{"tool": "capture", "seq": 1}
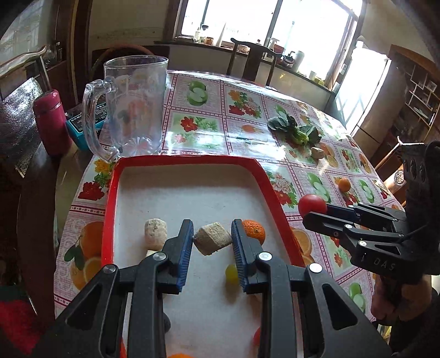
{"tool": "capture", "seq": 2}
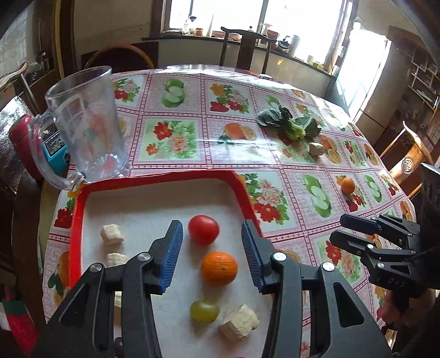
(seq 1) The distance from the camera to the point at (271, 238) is 20 cm.
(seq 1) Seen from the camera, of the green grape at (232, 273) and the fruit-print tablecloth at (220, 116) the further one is the fruit-print tablecloth.
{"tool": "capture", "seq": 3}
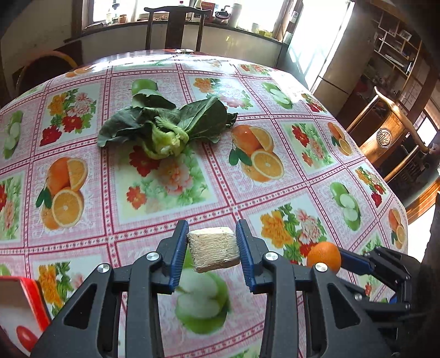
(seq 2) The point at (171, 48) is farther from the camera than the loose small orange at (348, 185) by 84 cm.
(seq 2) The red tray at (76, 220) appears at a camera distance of 14 cm.
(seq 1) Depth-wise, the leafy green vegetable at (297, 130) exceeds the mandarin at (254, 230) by 20 cm.
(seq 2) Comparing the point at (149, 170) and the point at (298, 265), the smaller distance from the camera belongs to the point at (298, 265).
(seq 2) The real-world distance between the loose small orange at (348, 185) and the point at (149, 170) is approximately 36 cm.
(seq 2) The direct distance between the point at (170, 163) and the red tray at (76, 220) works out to 16 cm.
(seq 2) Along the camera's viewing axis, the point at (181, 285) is 15 cm out.
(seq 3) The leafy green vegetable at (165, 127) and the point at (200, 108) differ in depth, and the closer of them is the leafy green vegetable at (165, 127).
